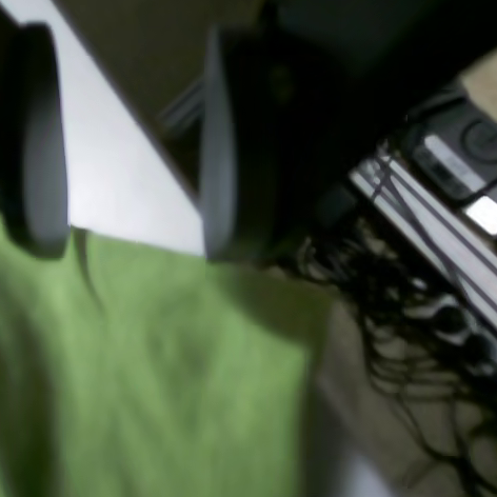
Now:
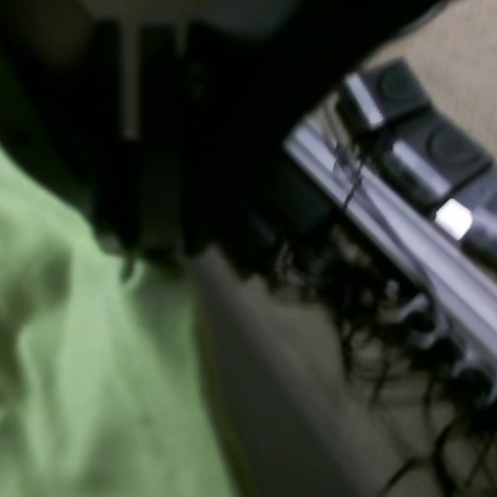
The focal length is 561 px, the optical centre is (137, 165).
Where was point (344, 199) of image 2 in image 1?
[371, 193]
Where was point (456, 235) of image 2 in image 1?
[488, 232]
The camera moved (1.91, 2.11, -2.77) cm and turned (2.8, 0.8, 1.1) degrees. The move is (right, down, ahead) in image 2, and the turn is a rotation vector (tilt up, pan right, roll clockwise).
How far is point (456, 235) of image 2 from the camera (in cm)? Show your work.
Match in image 1: (488, 232)
Lens distortion: too large to triangulate
Depth ≈ 76.8 cm
